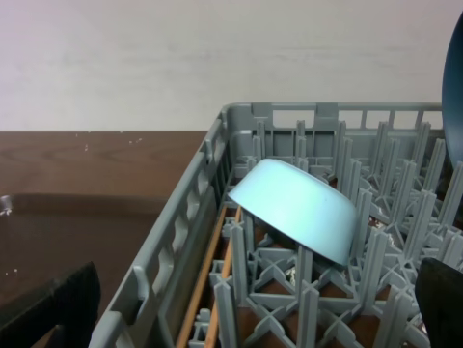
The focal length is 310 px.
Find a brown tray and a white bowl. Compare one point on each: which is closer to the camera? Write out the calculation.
Brown tray: pixel (27, 236), depth ≈ 36.8 cm
White bowl: pixel (278, 192), depth ≈ 23.6 cm
Compare the depths: 23.6 < 36.8
Closer: white bowl
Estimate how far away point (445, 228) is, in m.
0.336
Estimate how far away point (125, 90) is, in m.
0.604
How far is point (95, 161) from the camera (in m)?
0.534
